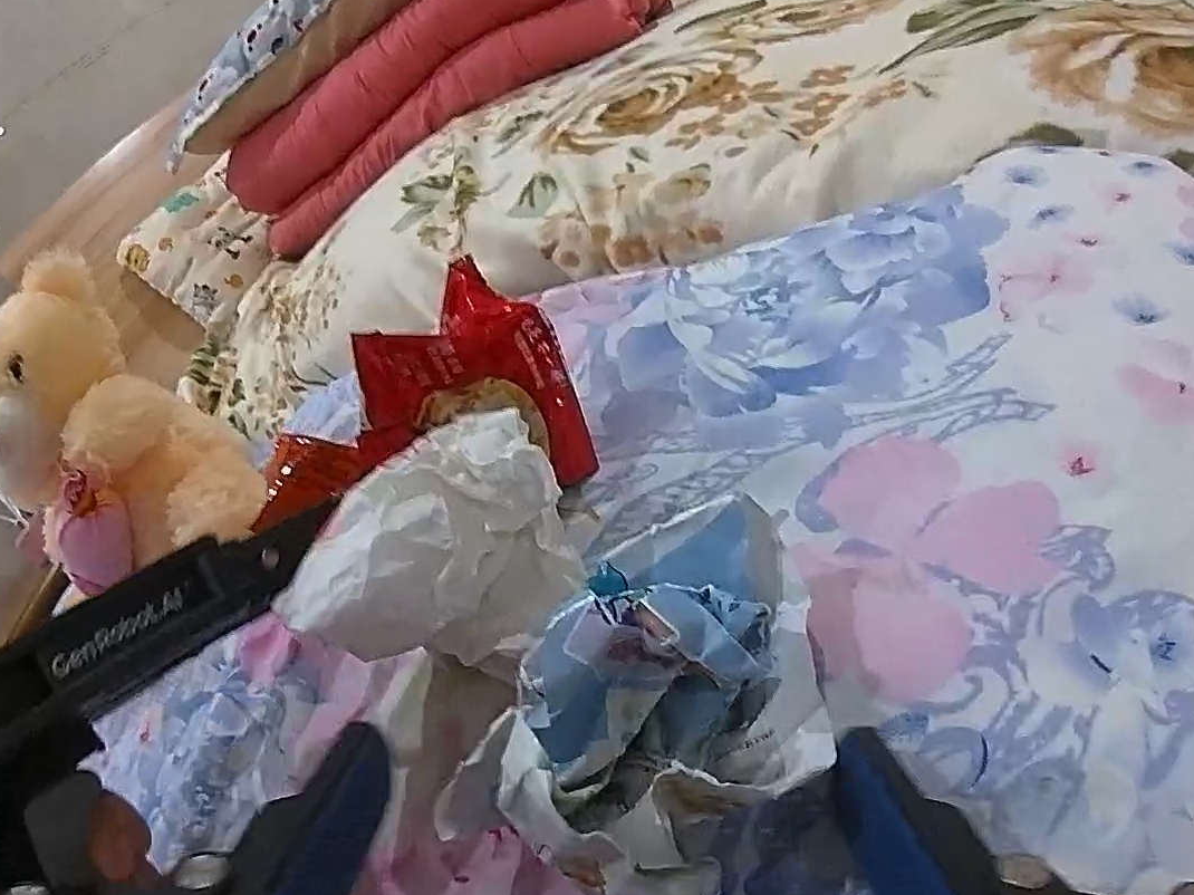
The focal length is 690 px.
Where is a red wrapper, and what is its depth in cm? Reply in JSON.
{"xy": [470, 364], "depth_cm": 19.0}
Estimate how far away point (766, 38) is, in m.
0.374
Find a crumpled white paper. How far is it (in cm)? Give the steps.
Position in the image: (459, 542)
Edges: (379, 659), (531, 444)
Span in the image = sqrt((531 - 379)**2 + (659 - 444)**2) = 263 px
Real span ~ 5.9 cm
Distance from the camera = focal length * real span / span in the image = 690 * 5.9 / 263 = 15.5 cm
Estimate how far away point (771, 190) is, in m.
0.305
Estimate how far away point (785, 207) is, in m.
0.300
